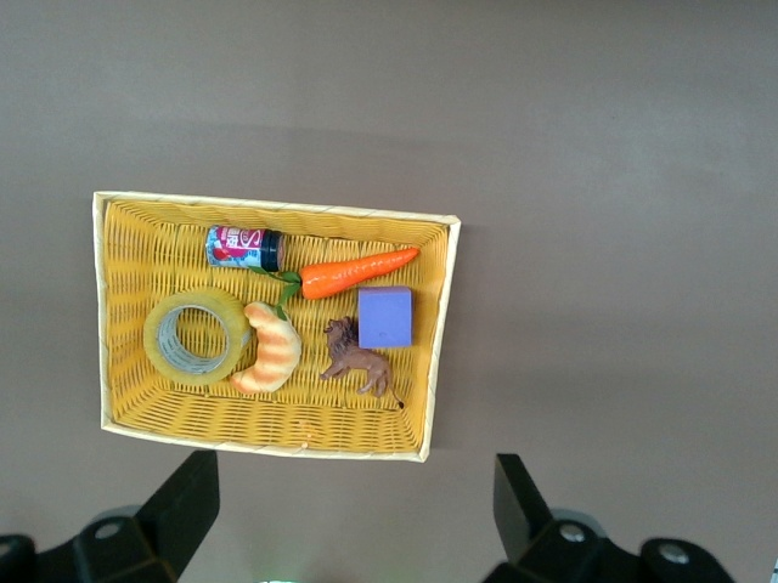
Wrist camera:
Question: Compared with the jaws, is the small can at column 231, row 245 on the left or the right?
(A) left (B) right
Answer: A

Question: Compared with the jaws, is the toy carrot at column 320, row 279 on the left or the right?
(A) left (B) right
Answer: A

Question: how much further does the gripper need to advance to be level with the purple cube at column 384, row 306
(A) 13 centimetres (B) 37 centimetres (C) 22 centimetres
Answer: B

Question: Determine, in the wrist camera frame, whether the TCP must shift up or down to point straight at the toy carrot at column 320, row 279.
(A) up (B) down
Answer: A

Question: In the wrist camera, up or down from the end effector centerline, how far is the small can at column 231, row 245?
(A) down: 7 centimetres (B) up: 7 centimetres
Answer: B

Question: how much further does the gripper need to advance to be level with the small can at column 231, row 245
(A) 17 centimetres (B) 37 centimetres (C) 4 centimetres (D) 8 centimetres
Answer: B

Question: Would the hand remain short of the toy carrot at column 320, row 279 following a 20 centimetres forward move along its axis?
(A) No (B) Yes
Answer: B

